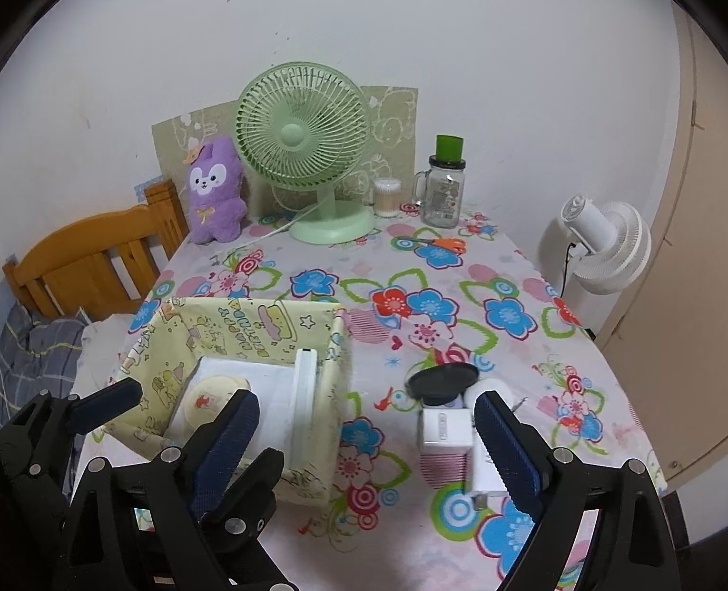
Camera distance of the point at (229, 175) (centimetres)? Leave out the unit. 50.4
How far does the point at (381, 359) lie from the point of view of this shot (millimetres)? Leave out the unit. 322
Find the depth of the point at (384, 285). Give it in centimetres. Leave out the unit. 42.7
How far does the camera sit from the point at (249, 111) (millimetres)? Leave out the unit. 351
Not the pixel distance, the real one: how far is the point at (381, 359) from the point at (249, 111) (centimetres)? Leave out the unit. 39.7
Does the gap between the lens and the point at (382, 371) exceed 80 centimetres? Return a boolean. false
